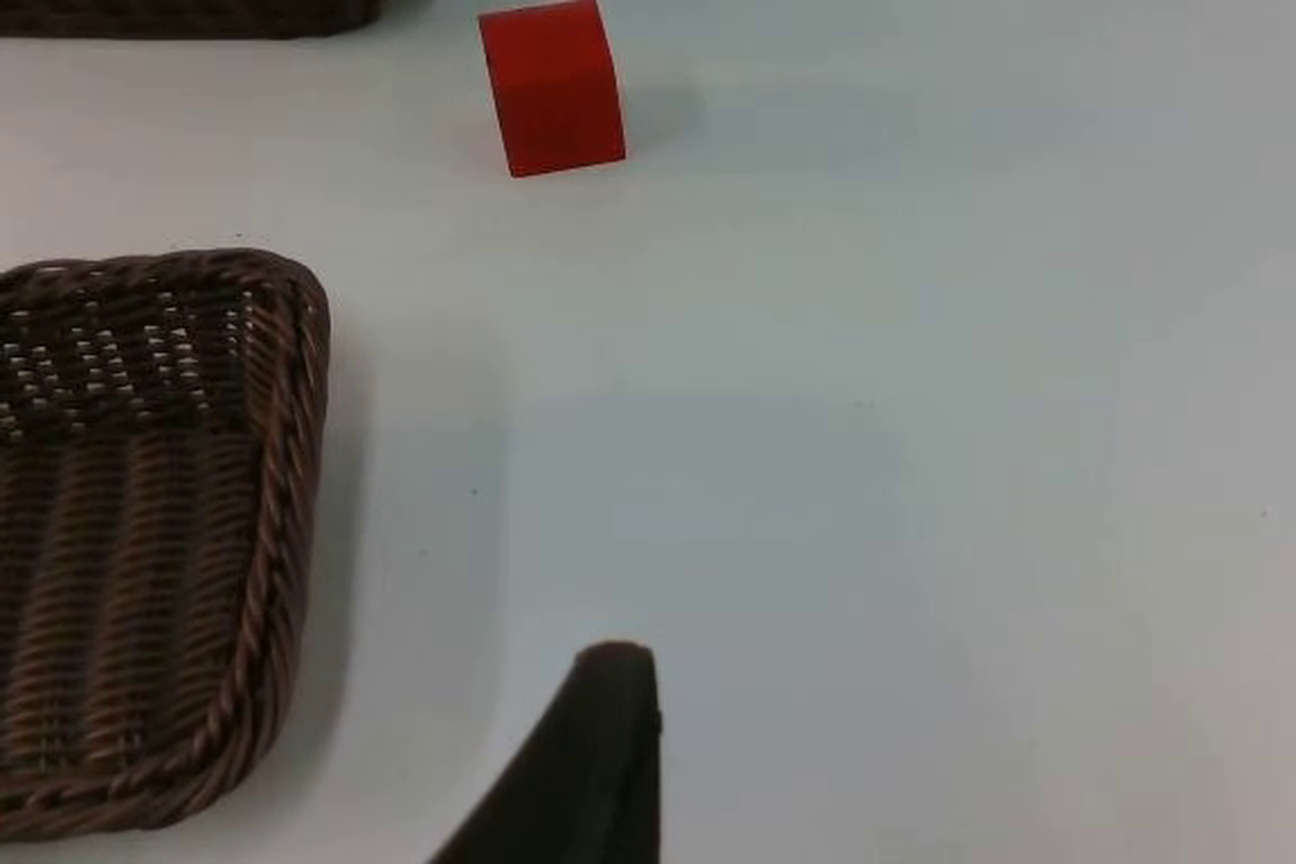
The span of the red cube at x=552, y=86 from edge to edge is 48 mm.
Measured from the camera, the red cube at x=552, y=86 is 533 mm away.
